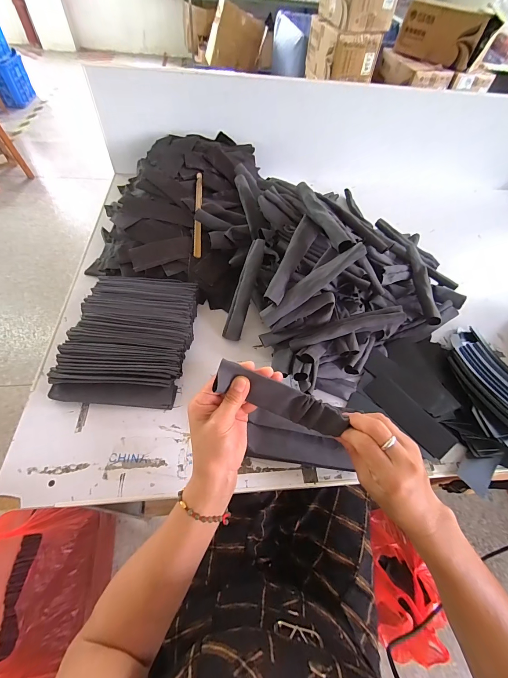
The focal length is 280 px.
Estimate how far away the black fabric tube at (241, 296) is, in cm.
52.3
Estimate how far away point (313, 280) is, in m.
0.435
